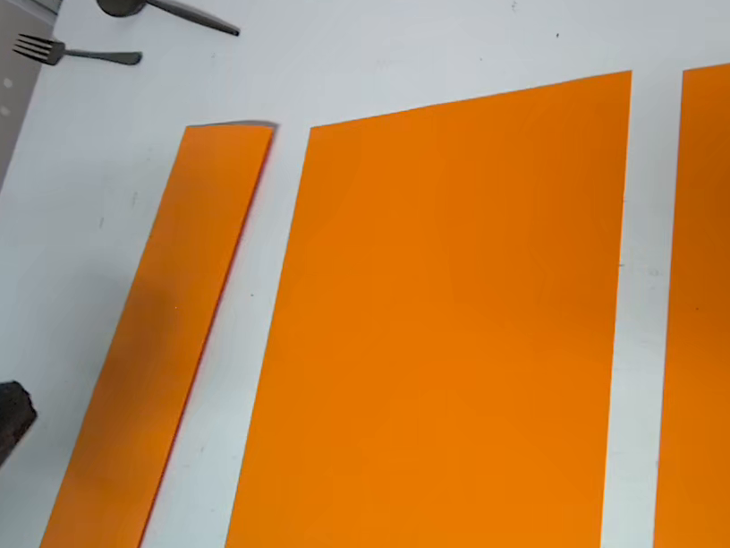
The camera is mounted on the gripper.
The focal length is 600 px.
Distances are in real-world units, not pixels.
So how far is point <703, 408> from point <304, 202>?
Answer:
about 25.3 cm
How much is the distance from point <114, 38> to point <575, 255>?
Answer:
about 51.8 cm
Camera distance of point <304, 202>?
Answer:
about 38.1 cm
